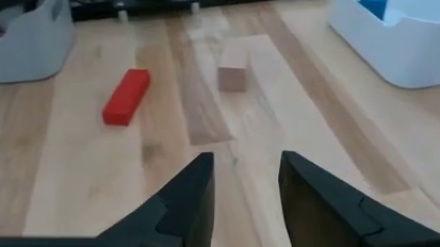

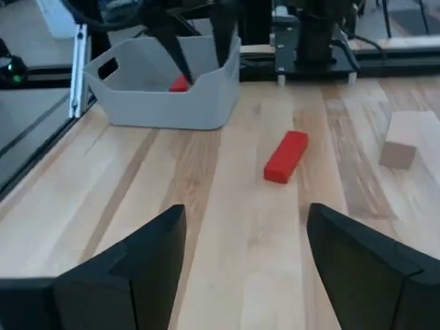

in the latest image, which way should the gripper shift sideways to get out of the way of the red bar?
left

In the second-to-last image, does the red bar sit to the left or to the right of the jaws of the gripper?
left

